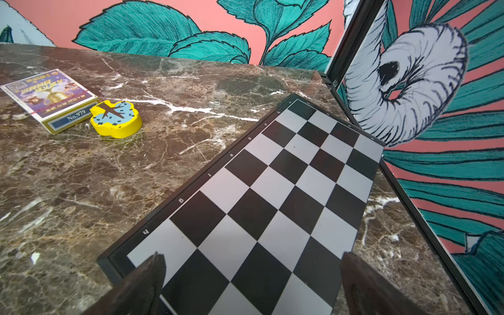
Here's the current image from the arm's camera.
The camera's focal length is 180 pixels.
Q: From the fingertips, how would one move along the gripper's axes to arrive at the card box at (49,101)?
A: 233 millimeters to the left, 56 millimeters up, 146 millimeters forward
